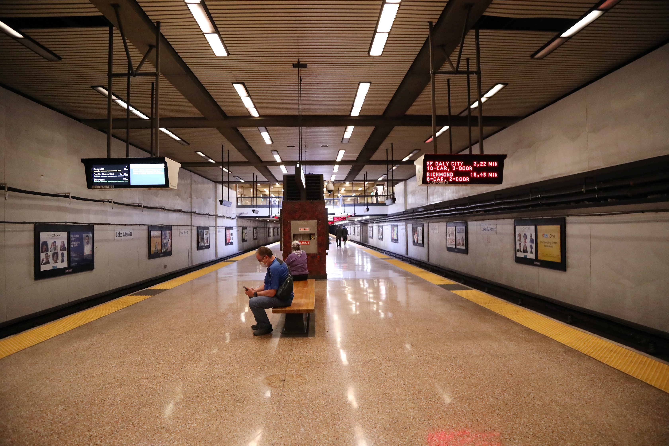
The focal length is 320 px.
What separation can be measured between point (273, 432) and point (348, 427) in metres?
0.59

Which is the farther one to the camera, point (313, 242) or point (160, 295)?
point (313, 242)

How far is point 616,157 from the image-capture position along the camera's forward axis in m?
5.08

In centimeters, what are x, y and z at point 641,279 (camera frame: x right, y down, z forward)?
(442, 81, 456)

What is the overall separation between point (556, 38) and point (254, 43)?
14.3 feet

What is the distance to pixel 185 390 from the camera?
121 inches

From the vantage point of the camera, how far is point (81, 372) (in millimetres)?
3496

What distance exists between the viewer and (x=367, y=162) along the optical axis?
12.9 metres

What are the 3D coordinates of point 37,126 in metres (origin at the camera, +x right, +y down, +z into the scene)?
(-5.67, -1.84, 6.06)

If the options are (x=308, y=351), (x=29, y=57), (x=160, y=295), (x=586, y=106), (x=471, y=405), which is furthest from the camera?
(x=160, y=295)

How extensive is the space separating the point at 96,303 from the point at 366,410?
24.3 ft

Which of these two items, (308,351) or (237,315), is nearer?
(308,351)

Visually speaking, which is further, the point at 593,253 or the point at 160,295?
the point at 160,295

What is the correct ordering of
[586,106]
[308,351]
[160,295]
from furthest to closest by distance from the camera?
[160,295], [586,106], [308,351]

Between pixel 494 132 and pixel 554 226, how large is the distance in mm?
3799

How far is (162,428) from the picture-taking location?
250 cm

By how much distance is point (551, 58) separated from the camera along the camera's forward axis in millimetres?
5051

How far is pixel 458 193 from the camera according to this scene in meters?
10.6

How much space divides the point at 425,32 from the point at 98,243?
8.29 metres

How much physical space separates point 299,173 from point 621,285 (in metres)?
6.15

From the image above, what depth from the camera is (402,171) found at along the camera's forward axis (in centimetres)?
1564

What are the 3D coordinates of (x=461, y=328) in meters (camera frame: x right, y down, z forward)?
(1.98, 1.64, 4.93)

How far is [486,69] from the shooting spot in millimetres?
5516
